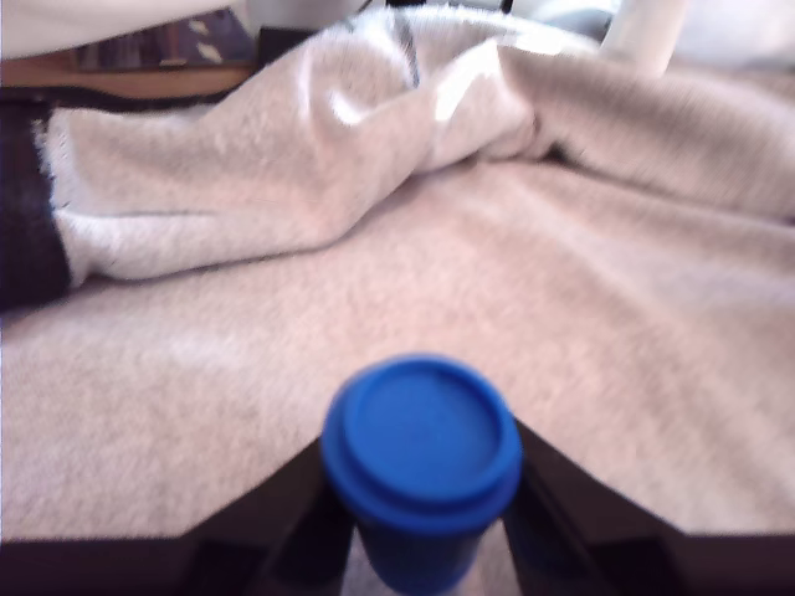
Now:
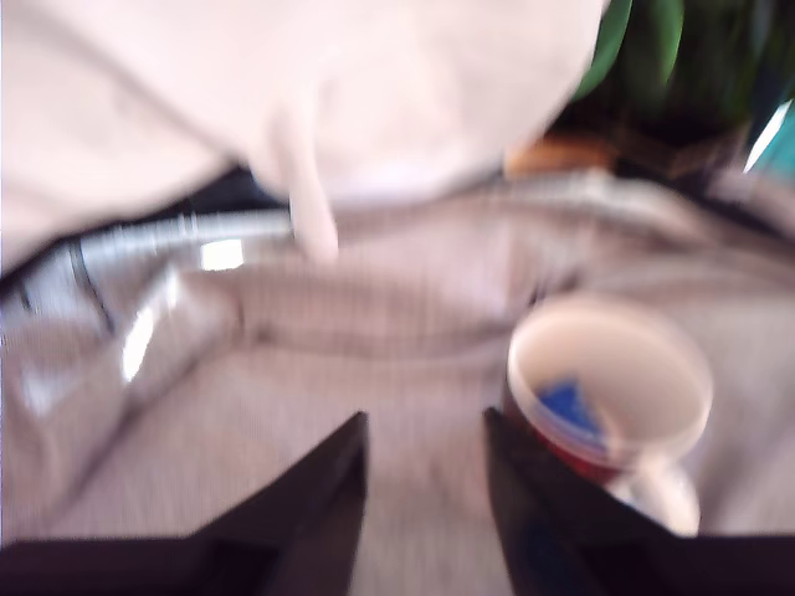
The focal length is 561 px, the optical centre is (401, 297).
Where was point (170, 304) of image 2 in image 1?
[486, 72]
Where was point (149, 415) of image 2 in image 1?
[428, 190]
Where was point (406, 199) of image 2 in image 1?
[730, 61]
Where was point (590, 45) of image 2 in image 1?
out of view
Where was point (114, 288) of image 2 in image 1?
[427, 47]
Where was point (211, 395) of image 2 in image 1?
[495, 190]
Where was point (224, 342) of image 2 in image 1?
[514, 144]
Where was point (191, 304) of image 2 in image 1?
[502, 84]
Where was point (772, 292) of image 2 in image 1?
out of view
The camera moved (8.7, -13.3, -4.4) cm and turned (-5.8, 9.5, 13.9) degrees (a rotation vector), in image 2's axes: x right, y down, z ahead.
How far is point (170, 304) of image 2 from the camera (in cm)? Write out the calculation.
Same point in image 1: (486, 72)
Lens distortion: small
Corrected for the turn = (486, 72) rotated by (5.8, -9.5, -13.9) degrees = (329, 1)
Parallax in y = 1 - 304 = -303 px
Pixels from centre = 1 - 297 = -296 px
Depth = (focal length * move down - pixels from centre * move ahead) / parallax = (561 * (-13.3) - (-296) * (-4.4)) / (-303) = (-7461.3 - 1302.4) / (-303) = -8763.7 / (-303) = 28.9 cm
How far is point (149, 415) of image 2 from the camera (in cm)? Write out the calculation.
Same point in image 1: (428, 190)
Lens distortion: small
Corrected for the turn = (428, 190) rotated by (5.8, -9.5, -13.9) degrees = (300, 137)
Parallax in y = 137 - 415 = -278 px
Pixels from centre = 137 - 297 = -160 px
Depth = (focal length * move down - pixels from centre * move ahead) / parallax = (561 * (-13.3) - (-160) * (-4.4)) / (-278) = (-7461.3 - 704) / (-278) = -8165.3 / (-278) = 29.4 cm
